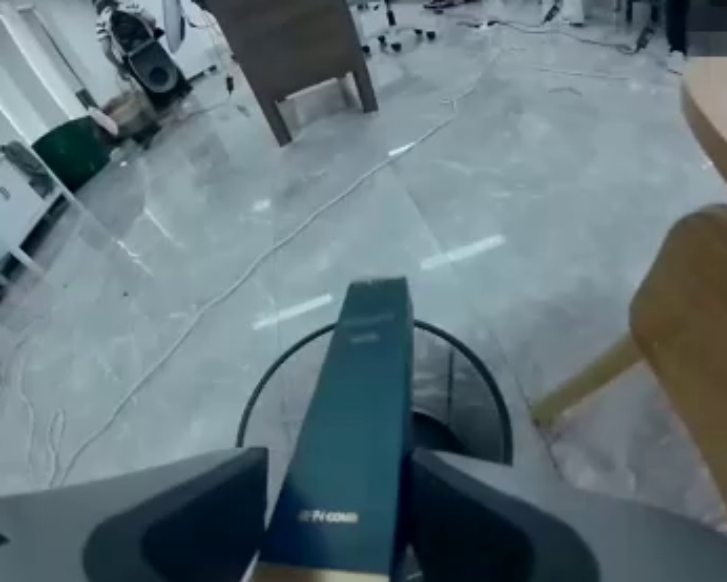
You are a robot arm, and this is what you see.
pixel (x=82, y=396) / the polished grey stone floor seen at (x=291, y=244) distance = 76.1 cm.
sensor-to-polished grey stone floor seen at (x=291, y=244) distance = 84.0 cm.
distance from camera to pixel (x=82, y=396) = 69.7 cm.
closer to viewer pixel (x=559, y=118) vs pixel (x=457, y=230) = Pixel (x=457, y=230).
pixel (x=606, y=370) z distance from camera = 28.5 cm.
estimated depth of pixel (x=425, y=70) = 147.3 cm.
d(pixel (x=457, y=230), pixel (x=259, y=288)) = 49.4 cm.
